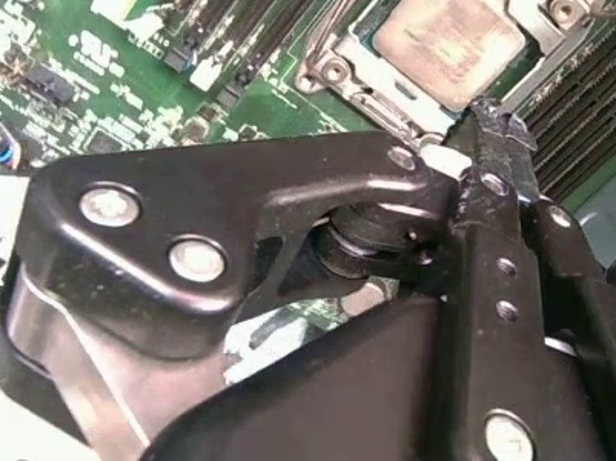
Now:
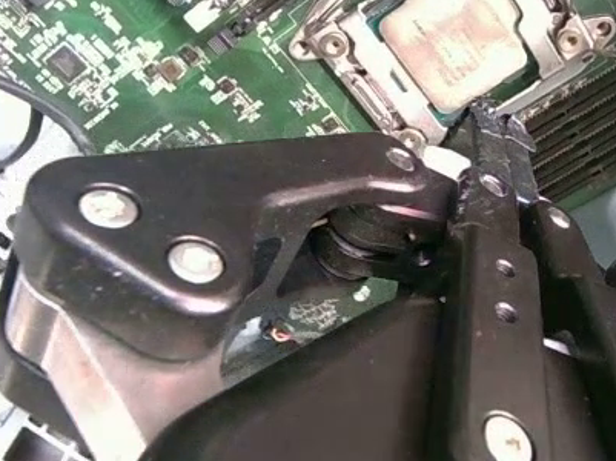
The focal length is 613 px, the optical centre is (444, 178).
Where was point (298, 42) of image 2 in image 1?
[303, 76]
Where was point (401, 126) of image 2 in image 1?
[420, 134]
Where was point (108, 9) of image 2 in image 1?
[126, 88]
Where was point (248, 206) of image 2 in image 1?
on the gripper
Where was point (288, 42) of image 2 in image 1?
[293, 78]
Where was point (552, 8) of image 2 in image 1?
out of view
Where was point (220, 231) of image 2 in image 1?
on the gripper
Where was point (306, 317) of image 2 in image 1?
hidden
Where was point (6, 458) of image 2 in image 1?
out of view
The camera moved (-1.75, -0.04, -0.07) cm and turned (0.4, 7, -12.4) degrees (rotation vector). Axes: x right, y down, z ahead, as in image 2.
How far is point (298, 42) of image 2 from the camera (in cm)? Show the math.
Match in image 1: (303, 76)
Lens distortion: small
Corrected for the turn = (303, 76) rotated by (-0.4, -7, 12.4) degrees = (248, 40)
Shift in x = 248 − 298 = -50 px
Pixels from centre = 248 − 444 = -196 px
Depth = (focal length × move right − pixels from centre × move ahead) / shift = (613 × (-1.75) − (-196) × (-0.07)) / (-50) = (-1072.75 − 13.72) / (-50) = -1086.47 / (-50) = 21.7 cm
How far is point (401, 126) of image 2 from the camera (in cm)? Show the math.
Match in image 1: (420, 134)
Lens distortion: small
Corrected for the turn = (420, 134) rotated by (-0.4, -7, 12.4) degrees = (355, 125)
Shift in x = 355 − 401 = -46 px
Pixels from centre = 355 − 444 = -89 px
Depth = (focal length × move right − pixels from centre × move ahead) / shift = (613 × (-1.75) − (-89) × (-0.07)) / (-46) = (-1072.75 − 6.23) / (-46) = -1078.98 / (-46) = 23.5 cm
